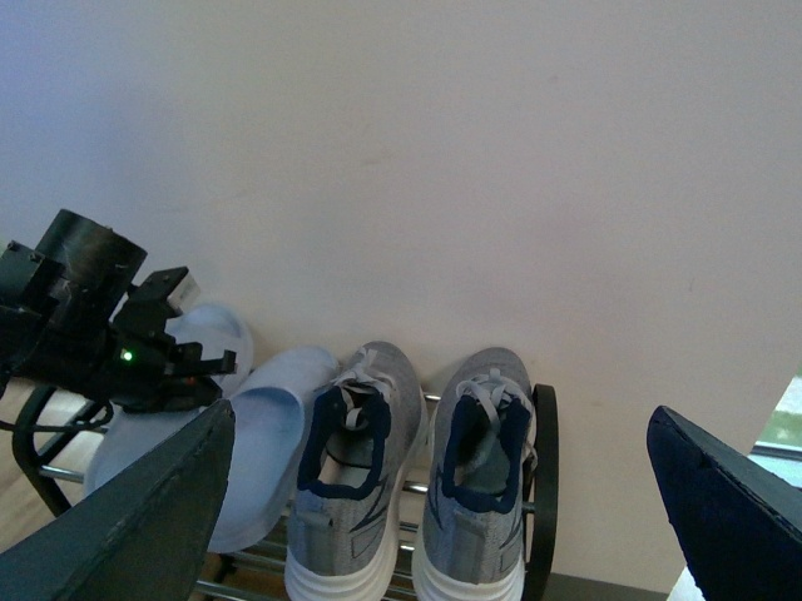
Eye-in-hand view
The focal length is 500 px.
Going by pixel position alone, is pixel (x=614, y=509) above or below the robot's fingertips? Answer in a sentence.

In the picture, pixel (x=614, y=509) is below the robot's fingertips.

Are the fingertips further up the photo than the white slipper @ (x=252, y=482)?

Yes.

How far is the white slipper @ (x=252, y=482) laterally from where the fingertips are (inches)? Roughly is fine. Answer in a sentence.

Measured left/right from the fingertips, the white slipper @ (x=252, y=482) sits 5 in to the left.

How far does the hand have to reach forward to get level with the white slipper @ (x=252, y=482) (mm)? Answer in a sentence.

Along the gripper's pointing direction, the white slipper @ (x=252, y=482) lies ahead of the fingertips by 215 mm.

